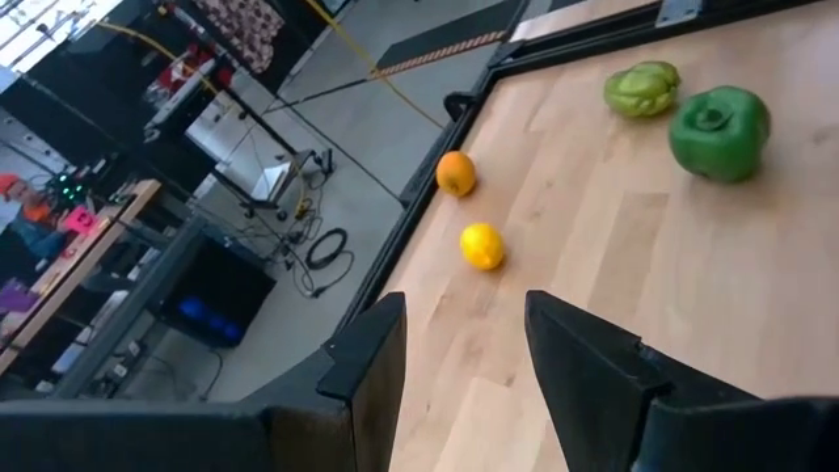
If this photo were mirrored by mistake, on which side of the matt yellow lemon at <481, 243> would the green pepper at <721, 123> appear, left or right?
Answer: left
Which sideways nudge to the matt yellow lemon is the risky one with the green pepper at <721, 123> nearby, left or right from the camera's view?
Answer: right
Reading the photo as a north-up map, which of the green pepper at <721, 123> or the matt yellow lemon would you reach first when walking in from its southern edge?
Answer: the matt yellow lemon
